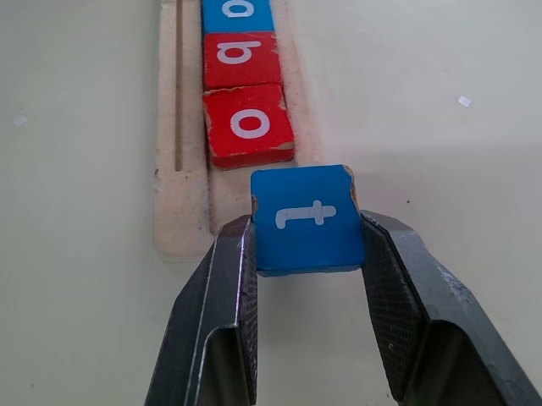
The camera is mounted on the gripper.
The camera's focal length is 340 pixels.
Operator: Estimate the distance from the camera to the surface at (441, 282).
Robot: about 63 millimeters
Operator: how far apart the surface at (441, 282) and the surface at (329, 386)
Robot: about 39 millimeters
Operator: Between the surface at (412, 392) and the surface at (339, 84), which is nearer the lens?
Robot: the surface at (412, 392)
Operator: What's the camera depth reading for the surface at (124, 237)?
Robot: about 113 millimeters
